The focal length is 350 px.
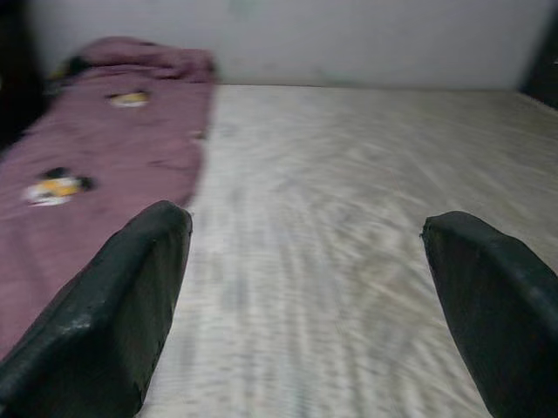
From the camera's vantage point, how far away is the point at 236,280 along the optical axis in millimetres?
570

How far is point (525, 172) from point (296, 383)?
0.832 meters

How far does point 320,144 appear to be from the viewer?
964mm

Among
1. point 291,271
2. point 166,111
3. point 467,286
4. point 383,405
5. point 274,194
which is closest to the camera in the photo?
point 467,286

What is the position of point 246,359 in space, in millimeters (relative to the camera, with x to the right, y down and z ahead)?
(-46, 203, 465)

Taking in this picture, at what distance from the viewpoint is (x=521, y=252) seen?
7.2cm

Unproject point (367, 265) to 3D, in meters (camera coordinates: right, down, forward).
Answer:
(0.149, 0.104, 0.613)

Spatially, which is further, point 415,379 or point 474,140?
point 474,140

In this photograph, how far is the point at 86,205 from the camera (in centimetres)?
66.5

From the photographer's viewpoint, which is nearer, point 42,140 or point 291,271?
point 291,271

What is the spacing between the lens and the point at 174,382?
0.434 metres

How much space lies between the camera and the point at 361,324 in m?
0.516

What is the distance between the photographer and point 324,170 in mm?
856

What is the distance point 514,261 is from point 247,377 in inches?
17.24

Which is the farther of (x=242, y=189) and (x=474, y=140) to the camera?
(x=474, y=140)

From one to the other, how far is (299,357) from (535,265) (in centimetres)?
44.6

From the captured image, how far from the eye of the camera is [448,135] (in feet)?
3.510

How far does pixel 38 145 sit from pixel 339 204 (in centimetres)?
71.4

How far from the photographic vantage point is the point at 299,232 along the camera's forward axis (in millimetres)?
673

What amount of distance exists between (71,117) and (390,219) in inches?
33.49

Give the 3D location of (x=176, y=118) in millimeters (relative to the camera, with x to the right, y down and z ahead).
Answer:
(-289, -238, 973)

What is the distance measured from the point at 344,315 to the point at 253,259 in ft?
0.586

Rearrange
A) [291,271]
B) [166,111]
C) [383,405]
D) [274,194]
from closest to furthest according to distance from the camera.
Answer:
1. [383,405]
2. [291,271]
3. [274,194]
4. [166,111]
